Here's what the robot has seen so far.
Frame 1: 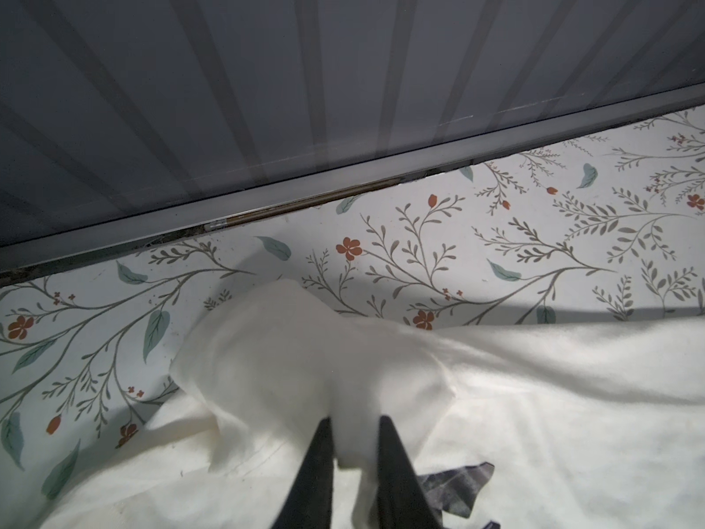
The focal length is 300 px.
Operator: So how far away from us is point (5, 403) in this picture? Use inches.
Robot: 7.7 in.
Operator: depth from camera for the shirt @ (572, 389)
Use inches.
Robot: 7.9 in.
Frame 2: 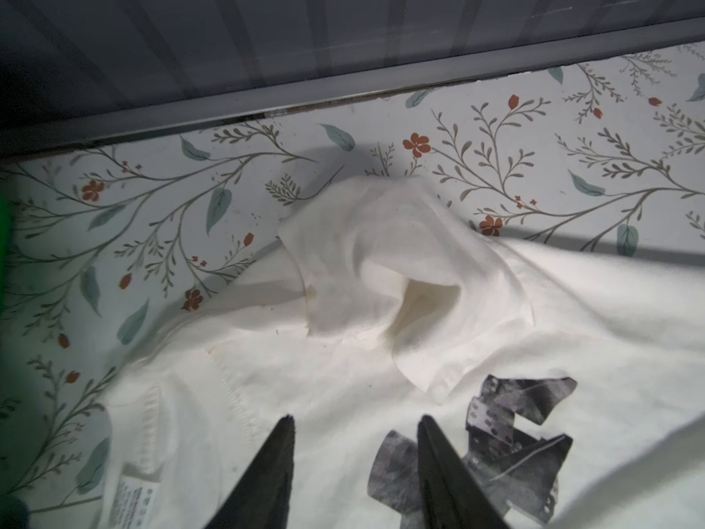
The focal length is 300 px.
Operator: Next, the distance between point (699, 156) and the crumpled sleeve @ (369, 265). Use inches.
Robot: 10.1 in.
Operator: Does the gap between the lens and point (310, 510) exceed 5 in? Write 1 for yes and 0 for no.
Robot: 1
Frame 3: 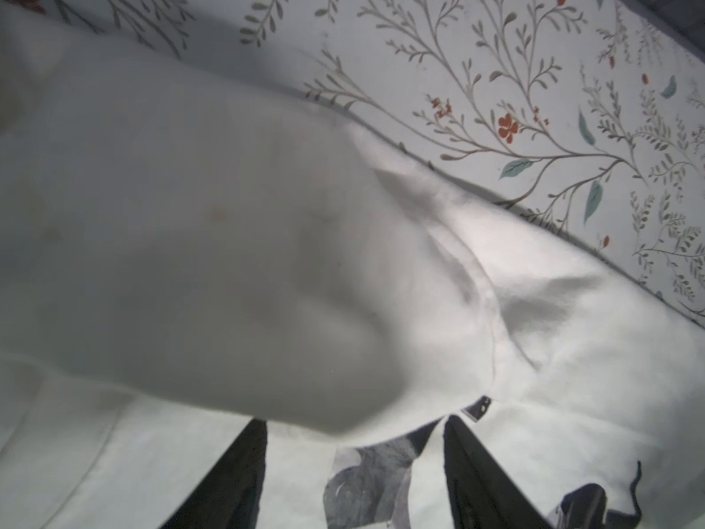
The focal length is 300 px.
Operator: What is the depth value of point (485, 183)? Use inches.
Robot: 6.5 in.
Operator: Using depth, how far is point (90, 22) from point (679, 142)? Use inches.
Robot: 15.5 in.
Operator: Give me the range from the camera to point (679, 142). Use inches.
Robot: 9.8 in.
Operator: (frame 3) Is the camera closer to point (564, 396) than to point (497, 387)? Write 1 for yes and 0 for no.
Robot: 0
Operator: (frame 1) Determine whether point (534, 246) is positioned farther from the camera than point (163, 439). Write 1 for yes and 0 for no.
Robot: 1
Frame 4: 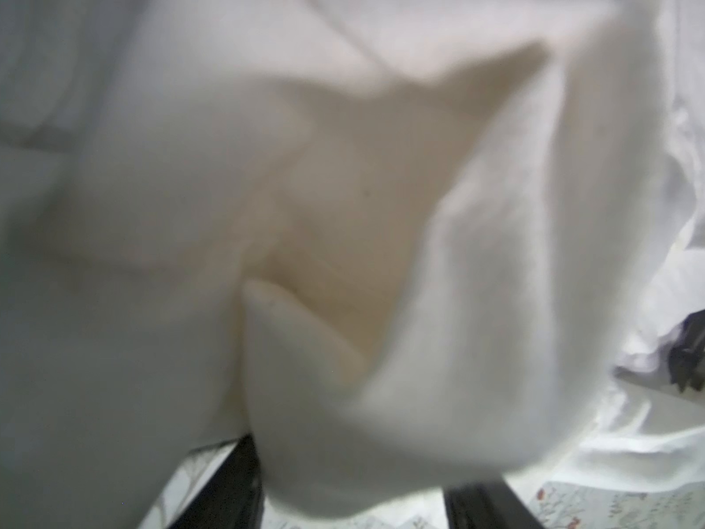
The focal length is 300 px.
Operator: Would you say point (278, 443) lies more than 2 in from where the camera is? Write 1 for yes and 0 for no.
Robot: 1
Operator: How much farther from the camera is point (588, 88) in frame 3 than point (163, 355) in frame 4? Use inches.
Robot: 4.6 in.
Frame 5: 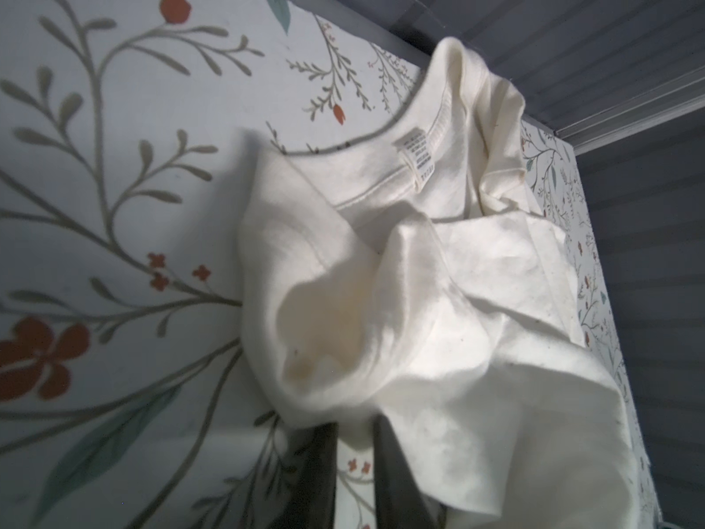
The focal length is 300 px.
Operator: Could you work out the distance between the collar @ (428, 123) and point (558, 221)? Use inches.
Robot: 9.3 in.
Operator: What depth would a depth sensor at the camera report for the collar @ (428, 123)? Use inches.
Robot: 6.7 in.
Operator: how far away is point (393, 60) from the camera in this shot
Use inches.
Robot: 6.3 in.
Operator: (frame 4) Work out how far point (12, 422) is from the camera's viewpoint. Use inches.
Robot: 2.9 in.
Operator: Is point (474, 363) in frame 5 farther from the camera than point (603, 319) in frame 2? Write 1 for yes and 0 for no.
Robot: 0
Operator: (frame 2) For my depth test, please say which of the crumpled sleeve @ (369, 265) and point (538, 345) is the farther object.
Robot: Point (538, 345).
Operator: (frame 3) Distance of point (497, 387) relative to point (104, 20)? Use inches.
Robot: 8.6 in.
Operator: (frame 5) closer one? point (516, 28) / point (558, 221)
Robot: Point (516, 28).
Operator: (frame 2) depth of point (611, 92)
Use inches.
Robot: 8.7 in.
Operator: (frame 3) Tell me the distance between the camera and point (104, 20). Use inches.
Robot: 3.9 in.
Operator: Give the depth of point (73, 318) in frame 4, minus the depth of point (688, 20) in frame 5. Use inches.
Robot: -7.4 in.
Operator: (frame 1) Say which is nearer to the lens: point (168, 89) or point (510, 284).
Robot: Point (168, 89).
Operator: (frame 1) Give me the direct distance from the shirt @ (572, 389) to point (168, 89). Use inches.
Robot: 12.2 in.
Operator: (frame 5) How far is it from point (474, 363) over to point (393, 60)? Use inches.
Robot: 6.0 in.
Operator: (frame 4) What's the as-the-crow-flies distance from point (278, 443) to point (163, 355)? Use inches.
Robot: 1.5 in.
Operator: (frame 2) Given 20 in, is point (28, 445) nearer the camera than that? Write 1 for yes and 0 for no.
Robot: 1
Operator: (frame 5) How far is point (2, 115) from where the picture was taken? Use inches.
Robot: 2.4 in.
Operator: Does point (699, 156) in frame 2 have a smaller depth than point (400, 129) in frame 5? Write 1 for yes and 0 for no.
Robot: 0
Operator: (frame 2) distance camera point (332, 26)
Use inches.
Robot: 8.4 in.
